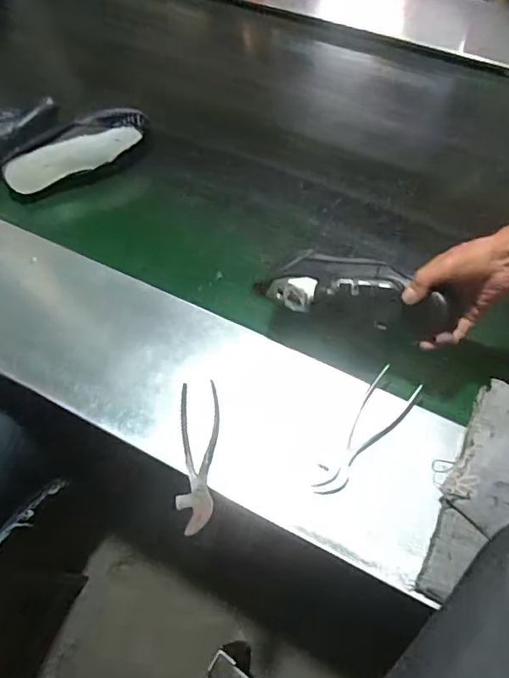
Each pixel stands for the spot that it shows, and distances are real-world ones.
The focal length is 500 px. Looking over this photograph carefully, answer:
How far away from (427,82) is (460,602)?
101.5cm

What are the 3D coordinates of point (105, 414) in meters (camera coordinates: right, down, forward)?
(-0.201, 0.106, 0.721)

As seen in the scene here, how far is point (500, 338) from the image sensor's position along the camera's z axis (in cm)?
74.2

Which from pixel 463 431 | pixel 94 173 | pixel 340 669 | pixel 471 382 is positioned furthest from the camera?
pixel 340 669

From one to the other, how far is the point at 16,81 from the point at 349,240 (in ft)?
3.425

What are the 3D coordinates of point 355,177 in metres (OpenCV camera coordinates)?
(0.192, -0.299, 0.916)

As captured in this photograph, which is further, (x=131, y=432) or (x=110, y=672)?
(x=110, y=672)

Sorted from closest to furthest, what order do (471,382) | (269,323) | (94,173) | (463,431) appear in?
(463,431) < (471,382) < (269,323) < (94,173)

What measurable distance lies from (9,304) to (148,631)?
86.1cm

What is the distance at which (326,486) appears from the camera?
618 millimetres

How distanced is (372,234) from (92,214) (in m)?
0.498

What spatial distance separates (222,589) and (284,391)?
2.486 feet

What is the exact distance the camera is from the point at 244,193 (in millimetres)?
907

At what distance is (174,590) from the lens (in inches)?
51.14

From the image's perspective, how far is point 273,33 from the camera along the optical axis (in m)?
1.168

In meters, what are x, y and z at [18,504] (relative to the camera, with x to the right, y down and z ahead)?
(-0.430, 0.308, 0.981)

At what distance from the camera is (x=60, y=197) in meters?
0.979

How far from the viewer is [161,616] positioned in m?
1.254

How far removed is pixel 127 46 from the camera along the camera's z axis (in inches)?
47.62

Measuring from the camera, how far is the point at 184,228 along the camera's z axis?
880 millimetres

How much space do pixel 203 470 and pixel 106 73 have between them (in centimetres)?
104.6

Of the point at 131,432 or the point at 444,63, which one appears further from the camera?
the point at 444,63
